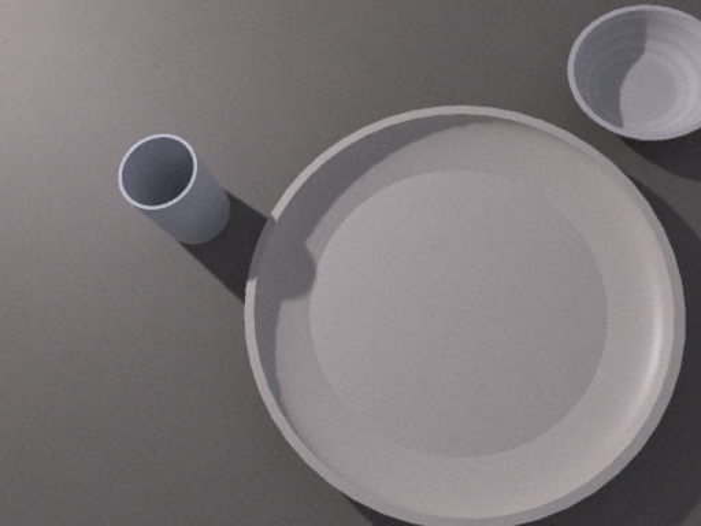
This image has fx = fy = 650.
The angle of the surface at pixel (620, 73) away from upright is 90 degrees.
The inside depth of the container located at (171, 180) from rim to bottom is 1.9 inches.
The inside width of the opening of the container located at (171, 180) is 1.4 inches.
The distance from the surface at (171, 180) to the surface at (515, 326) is 7.8 inches.
